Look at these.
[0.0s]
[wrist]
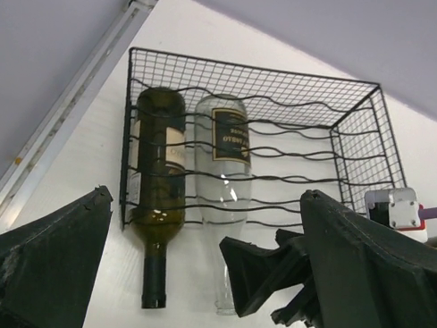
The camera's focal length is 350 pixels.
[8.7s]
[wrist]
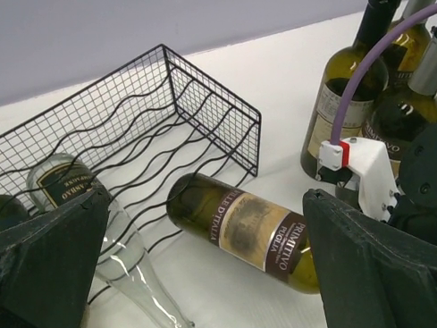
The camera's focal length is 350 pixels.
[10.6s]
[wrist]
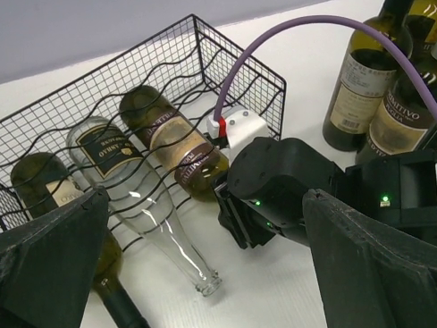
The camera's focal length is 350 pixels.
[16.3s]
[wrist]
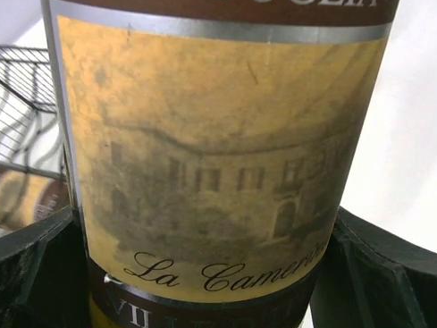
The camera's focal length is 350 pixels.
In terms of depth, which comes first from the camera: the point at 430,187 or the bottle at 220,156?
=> the bottle at 220,156
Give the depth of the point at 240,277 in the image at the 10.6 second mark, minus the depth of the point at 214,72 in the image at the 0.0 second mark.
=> -16.4 cm
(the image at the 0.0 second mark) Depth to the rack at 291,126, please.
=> 63.1 cm
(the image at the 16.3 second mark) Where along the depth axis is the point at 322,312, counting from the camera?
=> 12.0 cm
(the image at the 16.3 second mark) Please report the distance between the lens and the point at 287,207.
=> 6.9 cm
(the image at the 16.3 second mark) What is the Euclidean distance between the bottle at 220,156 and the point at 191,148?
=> 0.5 cm
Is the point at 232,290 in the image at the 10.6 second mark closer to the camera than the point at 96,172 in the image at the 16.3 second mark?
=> nope
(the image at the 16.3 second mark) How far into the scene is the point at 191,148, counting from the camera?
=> 5.9 cm
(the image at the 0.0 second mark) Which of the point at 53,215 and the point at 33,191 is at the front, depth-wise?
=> the point at 53,215
